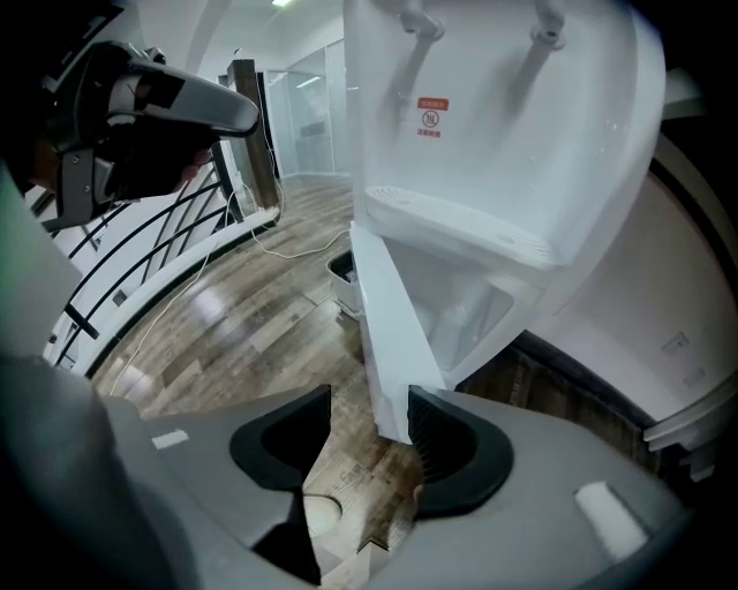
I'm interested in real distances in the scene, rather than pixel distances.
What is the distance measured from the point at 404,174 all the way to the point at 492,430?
24.4cm

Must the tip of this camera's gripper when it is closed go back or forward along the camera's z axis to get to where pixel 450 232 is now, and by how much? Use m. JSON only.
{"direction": "forward", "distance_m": 0.034}

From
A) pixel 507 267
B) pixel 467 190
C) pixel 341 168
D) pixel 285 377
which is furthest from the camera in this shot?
pixel 341 168

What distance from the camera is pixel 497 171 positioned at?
0.399ft

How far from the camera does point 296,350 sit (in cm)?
54.1

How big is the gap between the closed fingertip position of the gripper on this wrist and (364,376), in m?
0.416

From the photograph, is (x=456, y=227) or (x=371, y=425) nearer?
(x=456, y=227)

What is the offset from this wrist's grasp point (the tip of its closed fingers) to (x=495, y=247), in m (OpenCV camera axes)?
(0.112, -0.096, 0.017)

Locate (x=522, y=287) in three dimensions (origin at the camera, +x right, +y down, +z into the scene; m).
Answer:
(0.144, -0.010, 0.132)

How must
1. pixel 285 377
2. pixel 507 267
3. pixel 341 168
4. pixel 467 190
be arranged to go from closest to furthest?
pixel 507 267 → pixel 467 190 → pixel 285 377 → pixel 341 168

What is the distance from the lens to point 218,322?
62.2cm

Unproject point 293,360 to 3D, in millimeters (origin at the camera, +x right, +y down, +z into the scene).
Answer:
(-241, 198, 520)

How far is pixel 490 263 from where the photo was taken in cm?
13.4

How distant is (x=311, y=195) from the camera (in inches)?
67.81

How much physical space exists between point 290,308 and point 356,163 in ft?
1.967

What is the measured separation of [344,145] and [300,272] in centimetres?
258.9

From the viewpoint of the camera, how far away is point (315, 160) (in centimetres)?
262.9

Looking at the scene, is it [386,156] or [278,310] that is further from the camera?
[278,310]

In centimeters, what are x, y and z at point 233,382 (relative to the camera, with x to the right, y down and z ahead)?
(-44.7, 27.6, 46.1)

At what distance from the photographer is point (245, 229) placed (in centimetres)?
105.2

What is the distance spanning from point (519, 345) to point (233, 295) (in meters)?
1.221

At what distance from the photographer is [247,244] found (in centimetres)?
104.8

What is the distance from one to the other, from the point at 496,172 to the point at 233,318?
0.887m

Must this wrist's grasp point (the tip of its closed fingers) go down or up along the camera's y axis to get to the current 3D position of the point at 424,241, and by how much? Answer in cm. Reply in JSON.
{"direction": "up", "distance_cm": 11.2}

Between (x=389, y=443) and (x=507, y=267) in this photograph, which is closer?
(x=507, y=267)

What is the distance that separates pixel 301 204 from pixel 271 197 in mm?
381

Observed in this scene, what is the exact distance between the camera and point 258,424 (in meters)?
0.049
